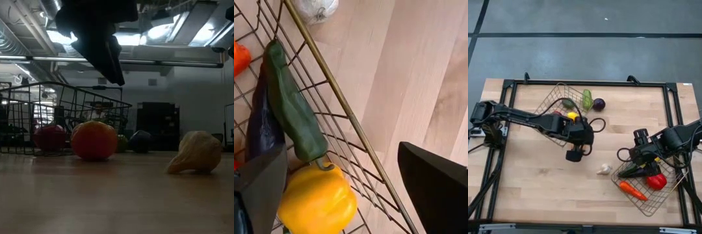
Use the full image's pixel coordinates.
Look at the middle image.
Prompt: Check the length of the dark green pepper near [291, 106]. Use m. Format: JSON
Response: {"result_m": 0.11}

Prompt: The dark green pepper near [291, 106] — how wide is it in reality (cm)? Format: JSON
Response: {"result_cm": 3}

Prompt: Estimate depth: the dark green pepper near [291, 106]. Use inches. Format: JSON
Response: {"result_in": 8}

